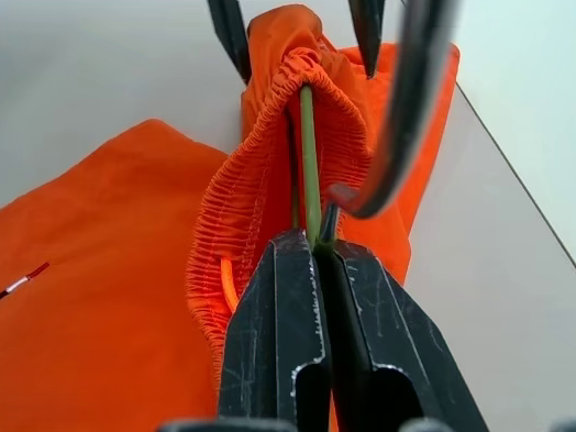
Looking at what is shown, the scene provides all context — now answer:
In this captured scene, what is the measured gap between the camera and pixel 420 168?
0.33 meters

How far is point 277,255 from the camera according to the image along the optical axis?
3.00 inches

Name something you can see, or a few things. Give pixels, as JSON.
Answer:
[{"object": "wire hanger", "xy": [309, 166]}]

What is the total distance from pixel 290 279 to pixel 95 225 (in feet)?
0.85

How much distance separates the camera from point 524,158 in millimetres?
368

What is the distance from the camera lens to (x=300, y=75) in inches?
5.23

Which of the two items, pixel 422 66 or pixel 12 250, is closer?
pixel 422 66

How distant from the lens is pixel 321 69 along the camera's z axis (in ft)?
0.44

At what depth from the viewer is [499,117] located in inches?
15.18

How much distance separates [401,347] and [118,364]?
0.742 feet

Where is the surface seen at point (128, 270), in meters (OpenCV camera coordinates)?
(-0.103, 0.036, 0.278)

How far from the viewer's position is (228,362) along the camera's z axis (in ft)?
0.20

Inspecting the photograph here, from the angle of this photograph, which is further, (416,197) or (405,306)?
(416,197)

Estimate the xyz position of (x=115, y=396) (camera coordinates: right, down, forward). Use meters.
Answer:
(-0.095, 0.099, 0.235)

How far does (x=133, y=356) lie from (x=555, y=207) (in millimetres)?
334

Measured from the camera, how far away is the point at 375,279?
0.07 metres

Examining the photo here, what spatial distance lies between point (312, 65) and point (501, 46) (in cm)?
36.4

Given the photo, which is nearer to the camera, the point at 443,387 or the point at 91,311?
the point at 443,387
